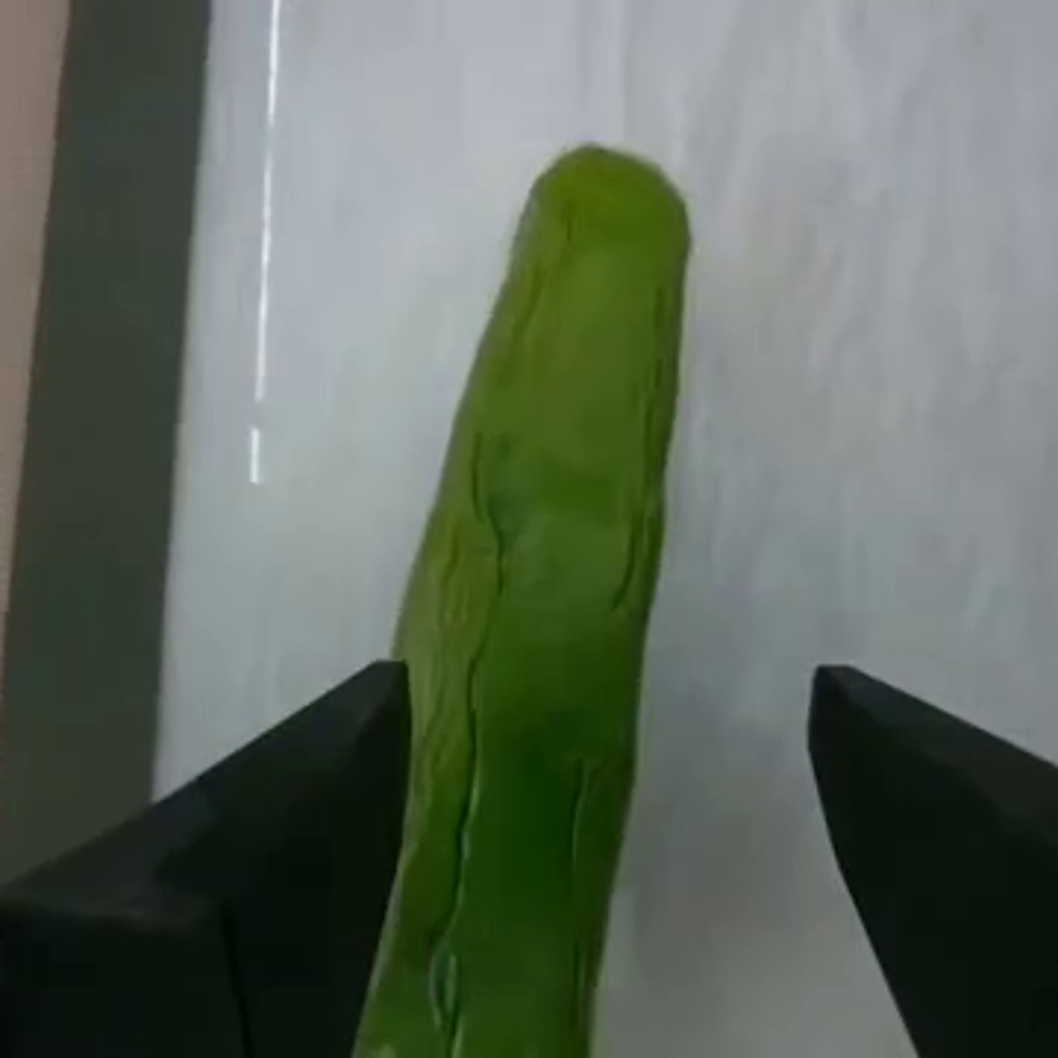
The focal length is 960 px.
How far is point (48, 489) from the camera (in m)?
0.156
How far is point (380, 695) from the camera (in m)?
0.095
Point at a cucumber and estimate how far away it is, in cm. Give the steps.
Position in the image: (542, 539)
Edge pixels: (407, 593), (646, 623)
Span in pixels = √((646 - 407)² + (623 - 593)²) = 241 px
Physical span ≈ 3.2 cm
Distance = focal length × physical span / span in pixels = 960 × 3.2 / 241 = 12.7 cm
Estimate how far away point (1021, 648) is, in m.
0.161
